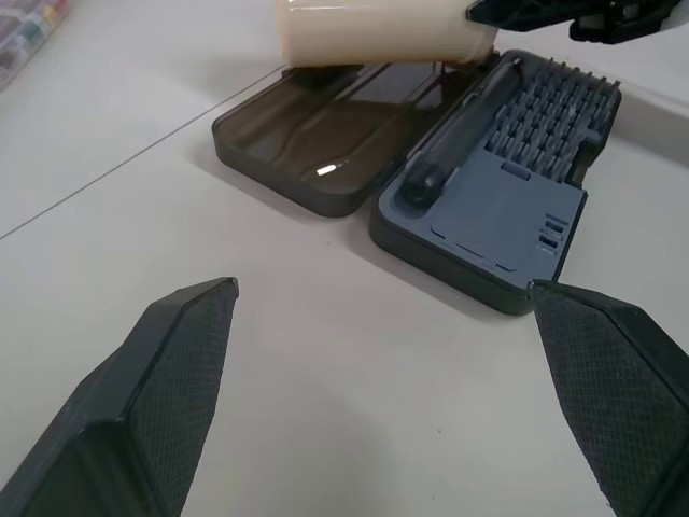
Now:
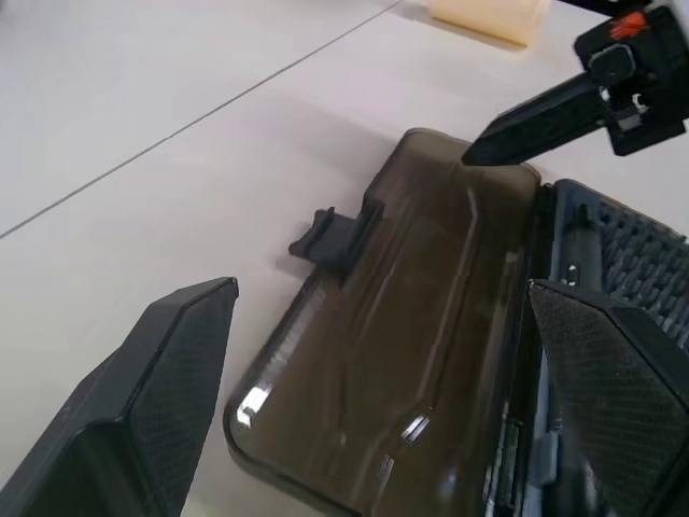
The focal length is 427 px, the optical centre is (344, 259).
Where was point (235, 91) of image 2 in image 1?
hidden
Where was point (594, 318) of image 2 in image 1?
on the gripper
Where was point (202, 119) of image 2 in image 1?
hidden
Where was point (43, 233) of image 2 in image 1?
[161, 155]
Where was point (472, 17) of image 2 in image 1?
out of view
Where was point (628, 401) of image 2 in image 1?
on the gripper
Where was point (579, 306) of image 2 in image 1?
on the gripper
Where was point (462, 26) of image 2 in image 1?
out of view
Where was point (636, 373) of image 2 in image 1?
on the gripper
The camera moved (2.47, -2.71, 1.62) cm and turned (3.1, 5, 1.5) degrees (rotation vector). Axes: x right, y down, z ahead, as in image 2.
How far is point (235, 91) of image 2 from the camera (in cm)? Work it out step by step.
In image 1: hidden, so can't triangulate
Estimated depth: about 29.8 cm
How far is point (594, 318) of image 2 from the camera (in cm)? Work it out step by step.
In image 1: it moves with the camera, so can't triangulate
Estimated depth: about 7.6 cm
